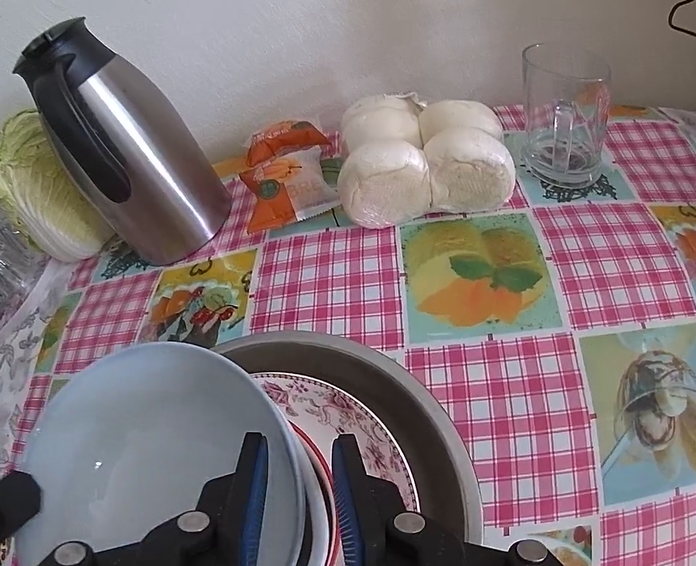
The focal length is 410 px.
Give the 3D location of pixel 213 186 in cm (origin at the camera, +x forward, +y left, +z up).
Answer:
(41.1, 14.0, 10.6)

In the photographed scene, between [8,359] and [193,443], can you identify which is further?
[8,359]

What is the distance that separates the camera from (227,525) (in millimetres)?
71

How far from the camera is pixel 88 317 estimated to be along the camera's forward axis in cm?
39.2

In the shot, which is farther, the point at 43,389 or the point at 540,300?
the point at 43,389

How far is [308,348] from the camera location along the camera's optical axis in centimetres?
23.6

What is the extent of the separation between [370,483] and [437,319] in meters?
0.206

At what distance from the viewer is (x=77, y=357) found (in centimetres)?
35.9

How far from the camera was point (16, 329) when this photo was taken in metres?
0.436

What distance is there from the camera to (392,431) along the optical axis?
19.5 cm

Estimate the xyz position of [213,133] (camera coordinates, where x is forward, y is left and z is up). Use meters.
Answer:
(0.512, 0.176, 0.211)

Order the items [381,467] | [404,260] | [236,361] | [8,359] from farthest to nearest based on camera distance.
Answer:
[8,359] → [404,260] → [236,361] → [381,467]

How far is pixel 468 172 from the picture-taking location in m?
0.302

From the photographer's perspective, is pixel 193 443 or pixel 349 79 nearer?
pixel 193 443

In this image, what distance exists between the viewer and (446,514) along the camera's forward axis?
16.0cm

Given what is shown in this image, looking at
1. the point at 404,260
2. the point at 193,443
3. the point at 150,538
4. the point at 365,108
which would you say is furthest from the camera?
the point at 365,108

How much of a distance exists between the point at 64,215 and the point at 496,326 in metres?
0.456

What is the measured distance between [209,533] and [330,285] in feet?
0.879

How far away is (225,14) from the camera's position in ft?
1.254

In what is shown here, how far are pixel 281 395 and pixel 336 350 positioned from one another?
43 mm

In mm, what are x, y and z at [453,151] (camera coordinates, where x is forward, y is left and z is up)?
(296, -82, 102)

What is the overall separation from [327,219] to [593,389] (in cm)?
27.0

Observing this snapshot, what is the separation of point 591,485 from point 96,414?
267mm
